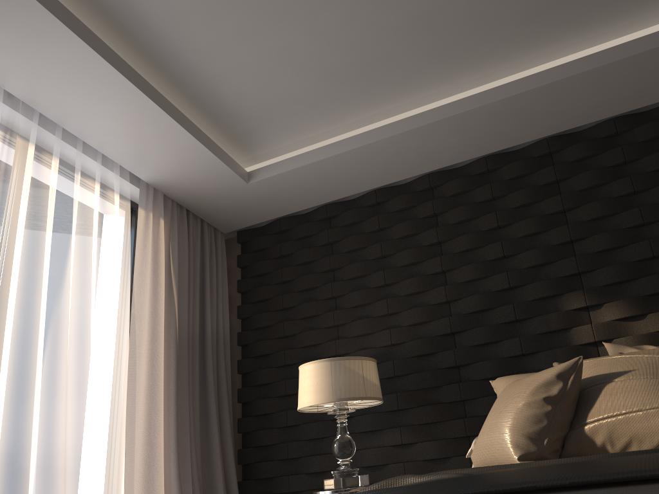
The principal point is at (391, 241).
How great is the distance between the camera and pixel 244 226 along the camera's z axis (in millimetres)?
4343

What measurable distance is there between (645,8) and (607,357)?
179 centimetres

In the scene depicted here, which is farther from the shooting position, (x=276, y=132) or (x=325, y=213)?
(x=325, y=213)

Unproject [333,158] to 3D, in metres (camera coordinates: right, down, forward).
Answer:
(-0.36, -0.52, 3.54)

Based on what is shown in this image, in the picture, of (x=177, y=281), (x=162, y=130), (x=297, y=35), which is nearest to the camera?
(x=297, y=35)

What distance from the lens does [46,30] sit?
2.35 m

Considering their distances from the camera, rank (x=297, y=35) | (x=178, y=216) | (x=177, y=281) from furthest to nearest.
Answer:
(x=178, y=216) > (x=177, y=281) > (x=297, y=35)

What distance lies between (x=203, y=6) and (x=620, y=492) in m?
2.48

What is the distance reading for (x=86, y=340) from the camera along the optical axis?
2873 millimetres

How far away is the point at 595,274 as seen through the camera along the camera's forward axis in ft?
10.5

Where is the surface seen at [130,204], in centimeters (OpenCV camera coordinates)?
(-173, -24, 375)

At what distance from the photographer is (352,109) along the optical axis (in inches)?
133

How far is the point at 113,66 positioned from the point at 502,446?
2338 millimetres

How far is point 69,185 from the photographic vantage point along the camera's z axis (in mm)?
2971

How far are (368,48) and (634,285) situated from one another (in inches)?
75.3

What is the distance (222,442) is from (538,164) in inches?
108

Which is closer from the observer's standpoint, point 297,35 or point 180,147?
point 297,35

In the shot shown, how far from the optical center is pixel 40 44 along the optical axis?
95.1 inches

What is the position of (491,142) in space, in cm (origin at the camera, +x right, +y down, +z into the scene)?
(63, -62, 356)

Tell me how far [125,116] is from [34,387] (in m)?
1.38

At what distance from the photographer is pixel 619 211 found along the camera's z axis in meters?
3.25

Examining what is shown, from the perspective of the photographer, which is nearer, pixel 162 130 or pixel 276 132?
pixel 162 130

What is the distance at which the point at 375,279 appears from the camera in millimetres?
3763
